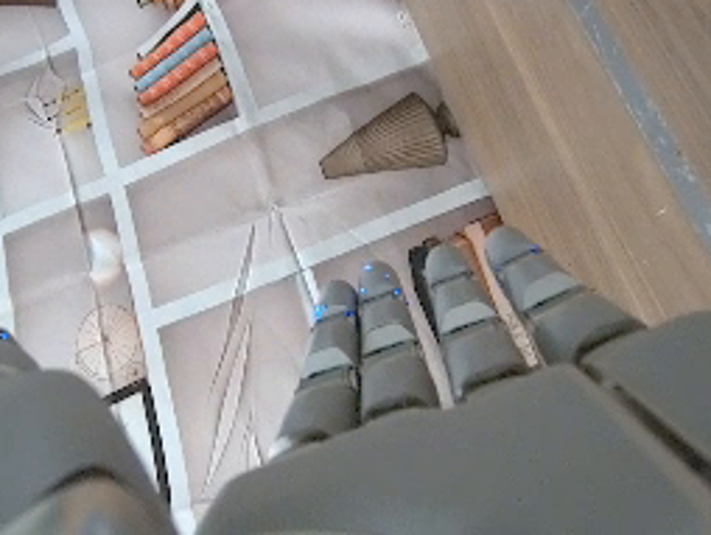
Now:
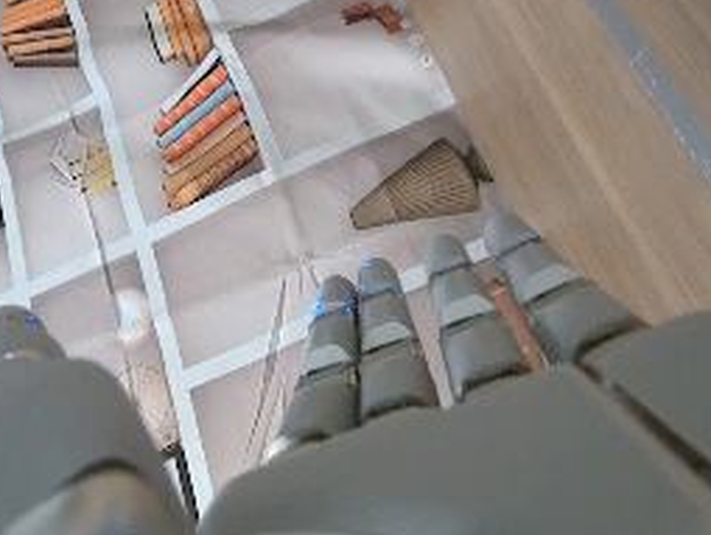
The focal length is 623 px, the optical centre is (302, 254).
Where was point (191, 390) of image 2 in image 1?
[160, 329]
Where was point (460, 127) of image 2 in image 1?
[431, 82]
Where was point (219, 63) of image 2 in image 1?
[197, 9]
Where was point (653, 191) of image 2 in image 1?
[596, 144]
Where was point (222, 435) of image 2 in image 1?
[188, 372]
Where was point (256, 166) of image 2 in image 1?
[230, 113]
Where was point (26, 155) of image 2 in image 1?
[2, 94]
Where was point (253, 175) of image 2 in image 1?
[227, 121]
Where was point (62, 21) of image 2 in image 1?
out of view
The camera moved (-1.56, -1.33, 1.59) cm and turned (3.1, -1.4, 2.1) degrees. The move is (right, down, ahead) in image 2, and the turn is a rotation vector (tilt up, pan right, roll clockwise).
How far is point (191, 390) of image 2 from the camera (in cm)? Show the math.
Same point in image 1: (160, 329)
Lens distortion: small, but non-square pixels can throw off triangulation
Depth ≈ 57.3 cm
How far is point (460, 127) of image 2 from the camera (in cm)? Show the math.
Same point in image 1: (431, 82)
Lens distortion: small, but non-square pixels can throw off triangulation
Depth ≈ 61.1 cm
